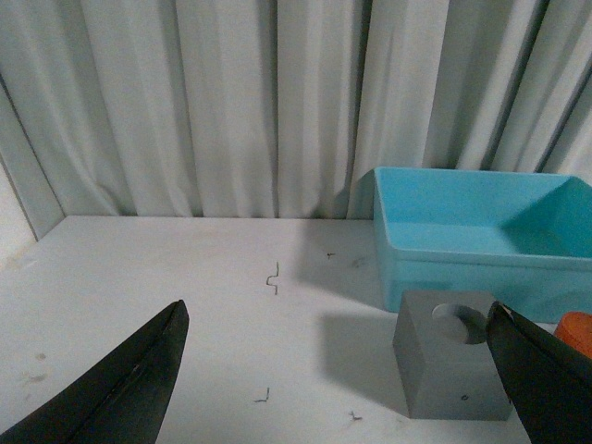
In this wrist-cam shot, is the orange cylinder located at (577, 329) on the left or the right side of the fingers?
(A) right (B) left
A

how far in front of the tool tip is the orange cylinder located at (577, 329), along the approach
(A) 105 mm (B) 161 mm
B

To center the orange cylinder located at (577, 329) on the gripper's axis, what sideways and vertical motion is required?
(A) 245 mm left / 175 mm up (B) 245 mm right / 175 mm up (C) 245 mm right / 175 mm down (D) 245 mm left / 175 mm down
C

